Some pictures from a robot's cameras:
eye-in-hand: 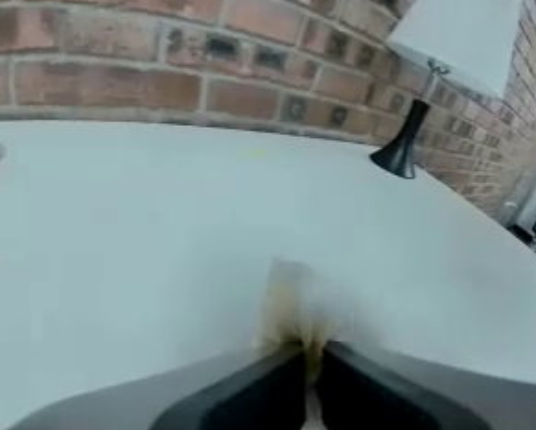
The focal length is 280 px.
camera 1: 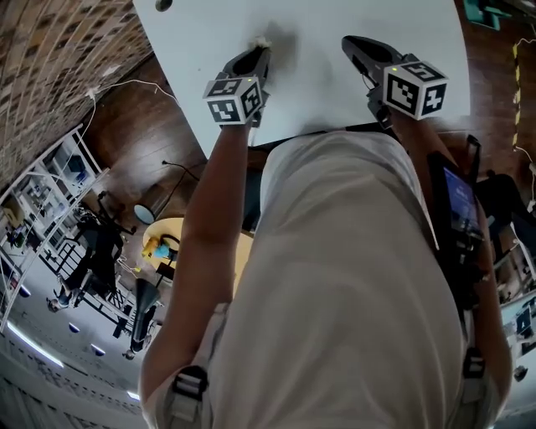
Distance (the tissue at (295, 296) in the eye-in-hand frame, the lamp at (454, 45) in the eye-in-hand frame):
40.1 centimeters
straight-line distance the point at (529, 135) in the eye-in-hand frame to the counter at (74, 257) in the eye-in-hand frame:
189.2 centimeters
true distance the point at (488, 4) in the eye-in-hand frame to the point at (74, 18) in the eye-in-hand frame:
53.4 centimeters
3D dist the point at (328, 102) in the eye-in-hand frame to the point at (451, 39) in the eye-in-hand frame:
22.7 centimeters
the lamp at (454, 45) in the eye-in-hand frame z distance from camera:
29.3 centimeters
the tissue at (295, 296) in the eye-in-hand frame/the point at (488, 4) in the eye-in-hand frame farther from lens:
the point at (488, 4) in the eye-in-hand frame
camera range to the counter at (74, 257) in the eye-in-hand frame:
16.0 centimeters
